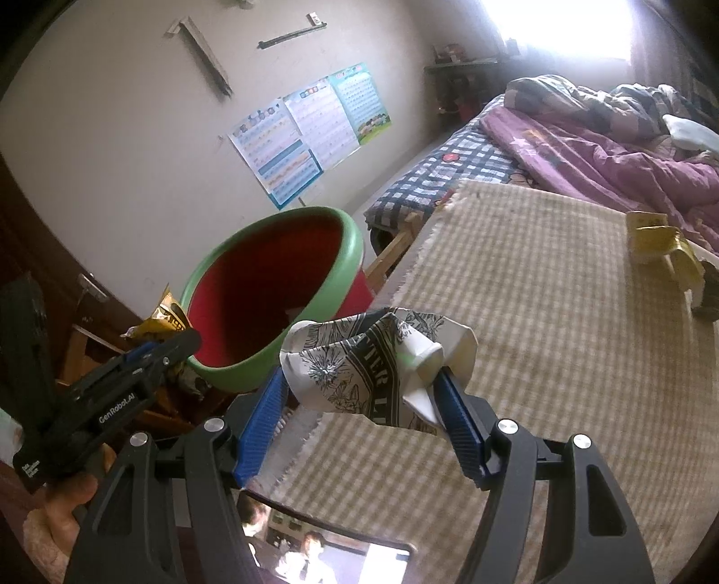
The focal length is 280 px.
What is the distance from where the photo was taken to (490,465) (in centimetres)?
6.2

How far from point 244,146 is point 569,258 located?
150.4 cm

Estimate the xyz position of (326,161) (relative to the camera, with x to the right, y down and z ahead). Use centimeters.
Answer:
(-21.4, -90.6, 159.6)

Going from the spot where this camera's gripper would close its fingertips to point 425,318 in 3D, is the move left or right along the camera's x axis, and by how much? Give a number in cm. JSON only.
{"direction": "right", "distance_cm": 2.7}

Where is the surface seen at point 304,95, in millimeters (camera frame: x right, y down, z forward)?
(-332, -1248, 1286)

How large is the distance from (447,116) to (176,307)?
2868mm

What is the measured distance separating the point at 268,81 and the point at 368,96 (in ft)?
2.609

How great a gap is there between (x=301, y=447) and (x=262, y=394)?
0.476 feet

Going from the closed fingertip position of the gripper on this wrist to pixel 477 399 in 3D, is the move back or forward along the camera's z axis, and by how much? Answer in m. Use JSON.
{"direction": "back", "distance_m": 0.042}

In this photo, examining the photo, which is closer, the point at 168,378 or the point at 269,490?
the point at 269,490

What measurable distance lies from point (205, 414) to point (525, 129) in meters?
1.729

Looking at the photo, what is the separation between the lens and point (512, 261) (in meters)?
0.235

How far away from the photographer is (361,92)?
1.529 meters

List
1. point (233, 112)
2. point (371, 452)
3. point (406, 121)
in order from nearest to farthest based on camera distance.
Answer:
point (371, 452) < point (233, 112) < point (406, 121)

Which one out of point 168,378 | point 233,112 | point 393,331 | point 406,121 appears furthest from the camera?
point 406,121

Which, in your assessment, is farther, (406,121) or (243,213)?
(406,121)

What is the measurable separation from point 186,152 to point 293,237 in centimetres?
116.7

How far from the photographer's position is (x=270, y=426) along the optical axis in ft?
0.298

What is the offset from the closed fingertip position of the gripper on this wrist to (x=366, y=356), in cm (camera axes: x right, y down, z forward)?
(0.1, -1.5, -2.1)

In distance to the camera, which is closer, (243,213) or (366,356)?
(366,356)

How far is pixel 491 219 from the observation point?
27.8cm

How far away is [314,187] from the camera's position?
1612mm

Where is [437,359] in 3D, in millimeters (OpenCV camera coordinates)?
(30, 22, 102)

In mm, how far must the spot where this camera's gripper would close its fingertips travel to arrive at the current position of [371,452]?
94

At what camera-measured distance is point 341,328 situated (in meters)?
0.119

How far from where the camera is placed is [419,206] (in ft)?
2.818

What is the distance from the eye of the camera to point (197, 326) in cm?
30.4
